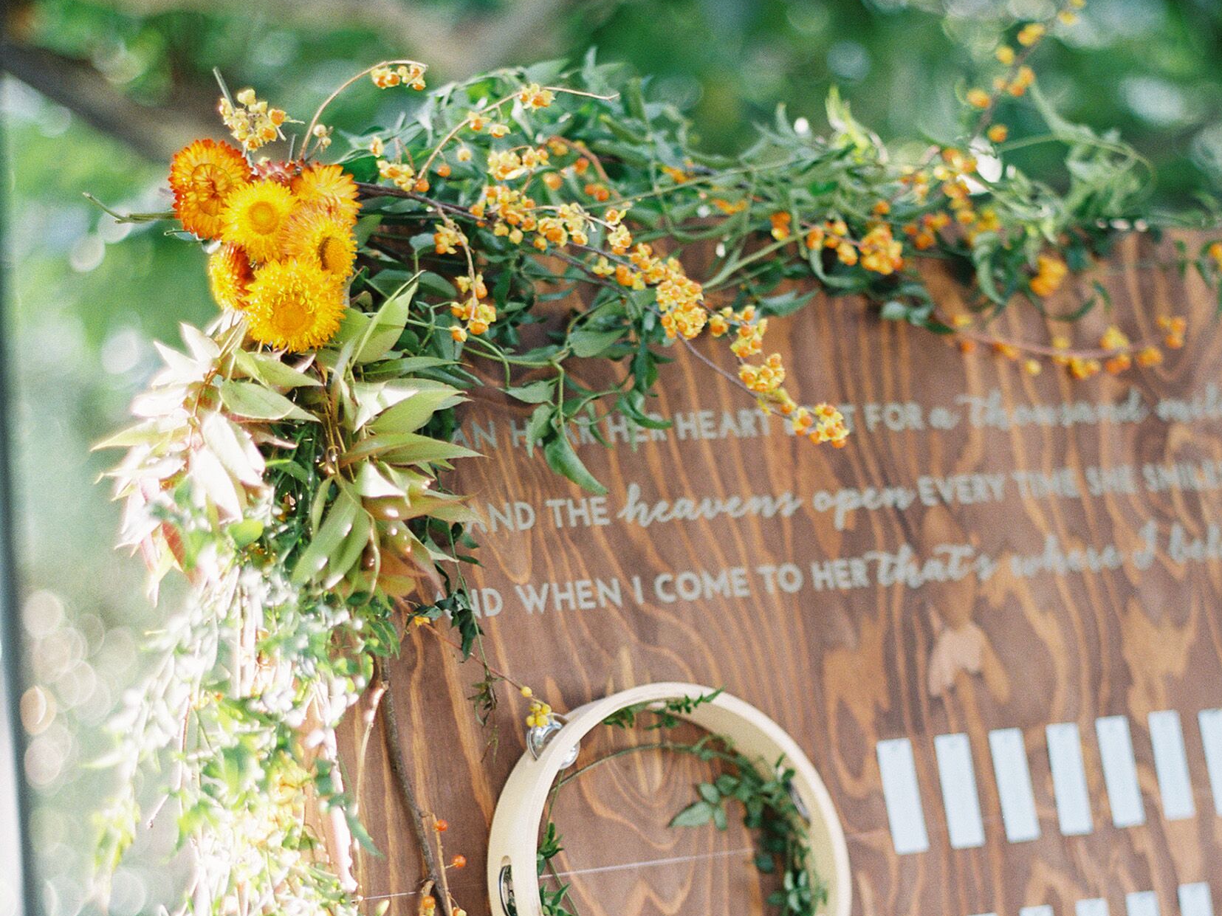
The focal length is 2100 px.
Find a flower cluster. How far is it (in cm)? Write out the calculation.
Position in the image: (272, 238)
Endpoints: (199, 138), (336, 331)
Size in pixels = √((336 − 199)² + (331 − 138)²) = 237 px
Physical size ≈ 12.5 cm
Depth = focal length × physical size / size in pixels = 2100 × 12.5 / 237 = 110.8 cm
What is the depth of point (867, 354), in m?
1.356
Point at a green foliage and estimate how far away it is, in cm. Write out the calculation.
Position in the image: (709, 234)
Endpoints: (359, 264), (1209, 246)
Size in pixels = √((1209 − 359)² + (264 − 246)²) = 850 px
Physical size ≈ 51.9 cm
Depth = focal length × physical size / size in pixels = 2100 × 51.9 / 850 = 128.2 cm
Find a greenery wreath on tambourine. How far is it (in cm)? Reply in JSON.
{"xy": [706, 810], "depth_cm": 126.5}
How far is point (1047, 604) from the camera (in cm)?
138.9
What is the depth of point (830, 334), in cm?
134.5
